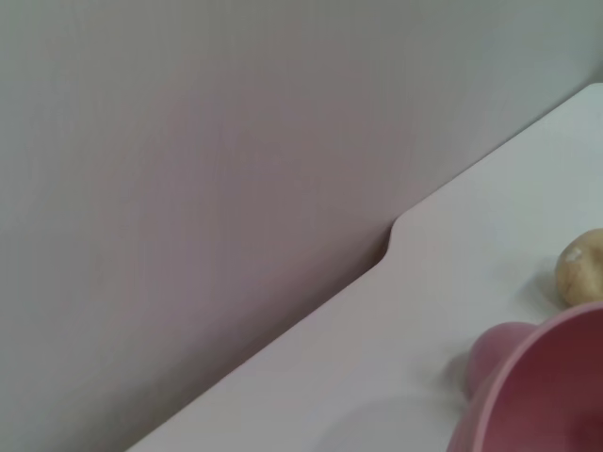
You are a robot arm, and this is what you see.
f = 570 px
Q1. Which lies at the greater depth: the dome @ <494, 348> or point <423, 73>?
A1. point <423, 73>

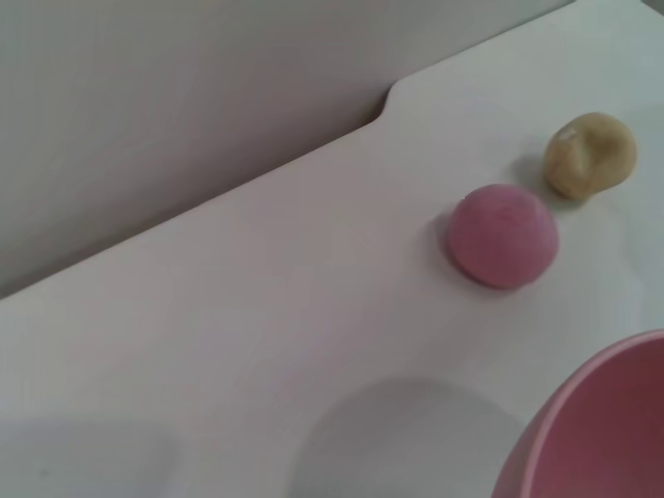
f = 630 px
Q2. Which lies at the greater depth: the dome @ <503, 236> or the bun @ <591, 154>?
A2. bun

